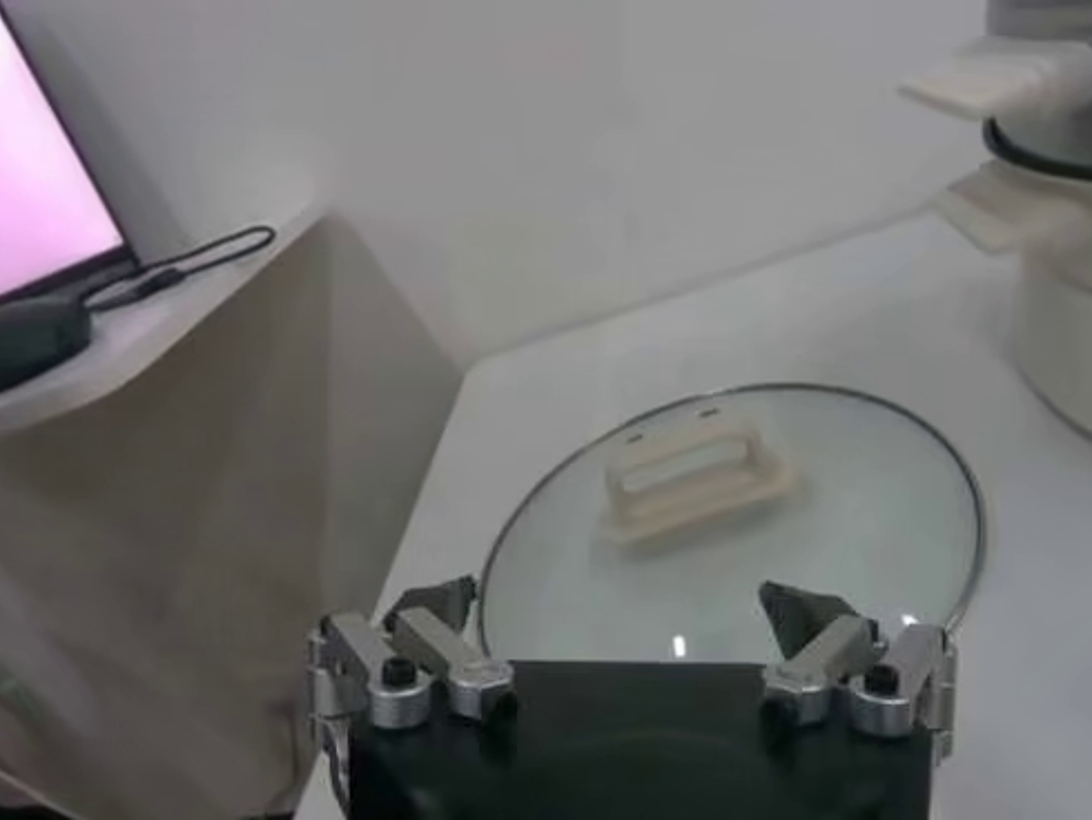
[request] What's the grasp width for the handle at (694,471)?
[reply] about 5.2 centimeters
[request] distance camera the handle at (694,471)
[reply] about 39.9 centimeters
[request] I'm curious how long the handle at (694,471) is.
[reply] about 8.8 centimeters
